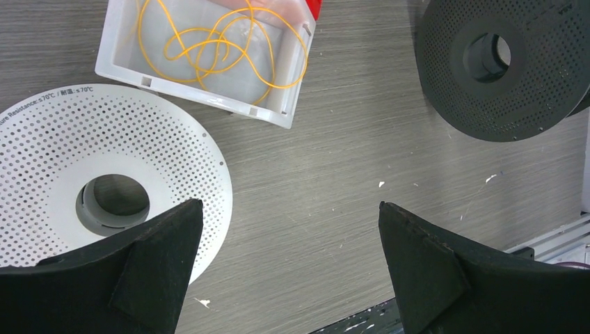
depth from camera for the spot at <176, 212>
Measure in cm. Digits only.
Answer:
11.8
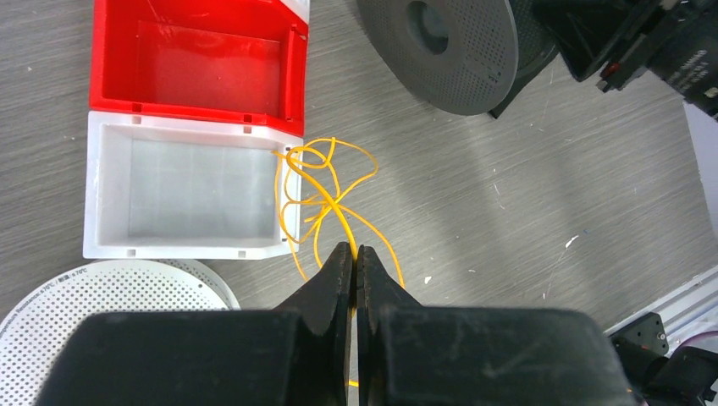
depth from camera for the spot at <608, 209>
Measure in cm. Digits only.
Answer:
54.6
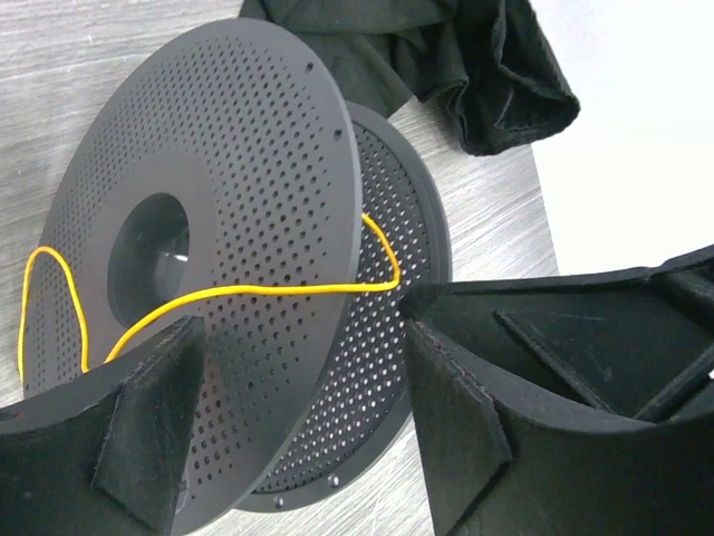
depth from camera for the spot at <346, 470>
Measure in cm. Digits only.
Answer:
18.4
